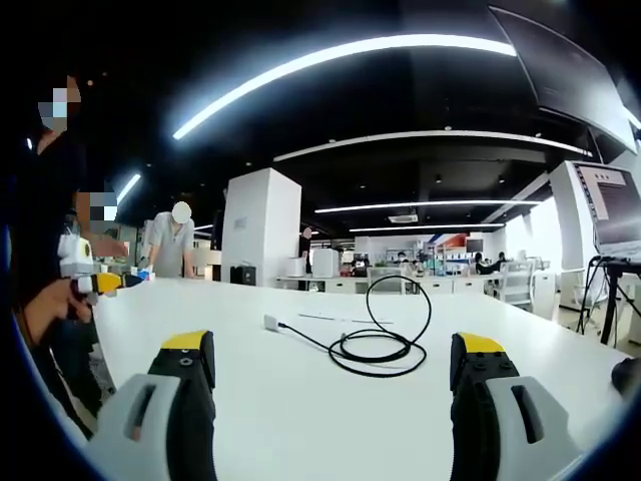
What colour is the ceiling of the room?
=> The ceiling is black.
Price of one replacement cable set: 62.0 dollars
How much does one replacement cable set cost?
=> One replacement cable set costs 62.0 dollars.
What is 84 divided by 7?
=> 84 divided by 7 is 12.
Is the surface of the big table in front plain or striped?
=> Plain
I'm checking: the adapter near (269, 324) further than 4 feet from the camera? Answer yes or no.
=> no
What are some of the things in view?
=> There is a white table with a coiled cable on it, gripper jaws, people, office chairs, desks, a pillar and ceiling lights.
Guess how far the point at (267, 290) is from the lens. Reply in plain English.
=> It's roughly 4.5 feet from the lens.
